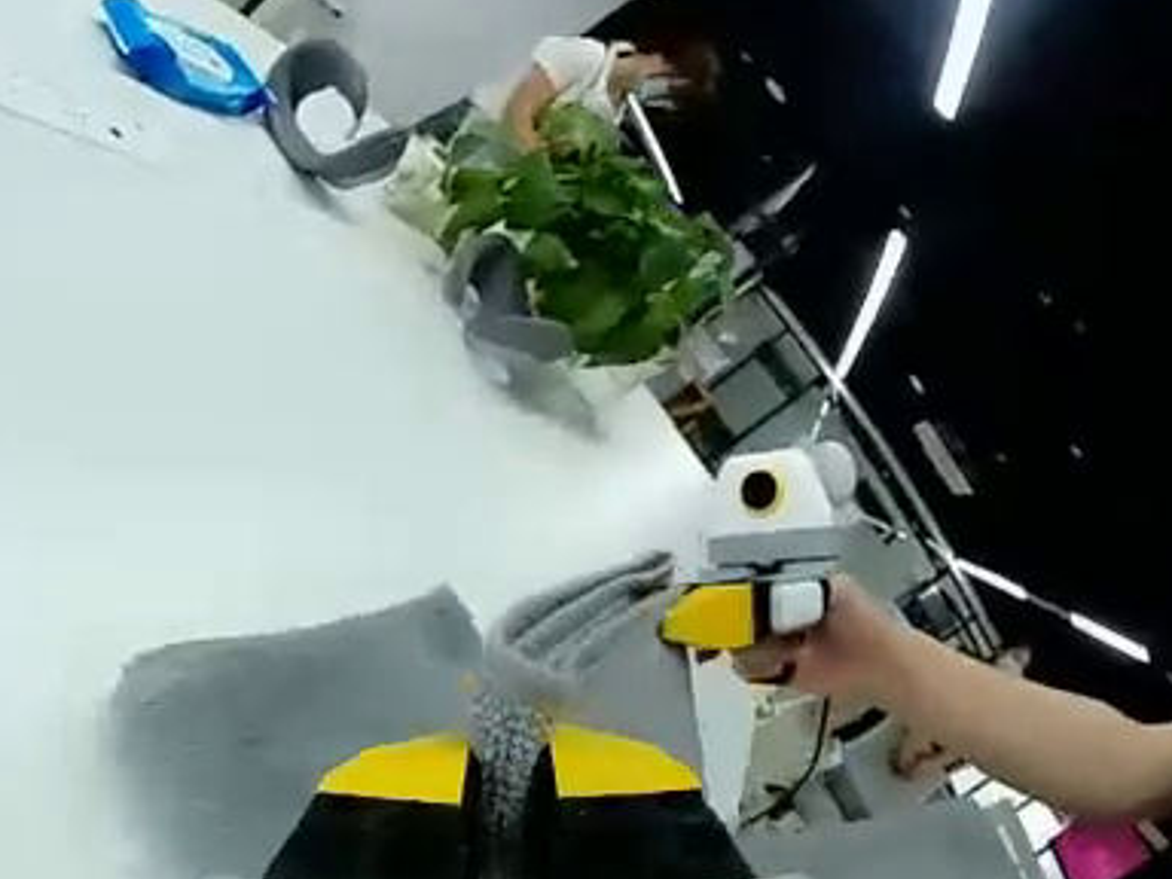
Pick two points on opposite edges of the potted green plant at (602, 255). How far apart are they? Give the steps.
Actual size ≈ 35.7 cm
Edges: (466, 131), (683, 329)
Size in pixels = √((683 − 466)² + (329 − 131)²) = 294 px
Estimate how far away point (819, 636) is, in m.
0.33
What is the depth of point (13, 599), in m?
0.13
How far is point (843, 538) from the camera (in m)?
0.32
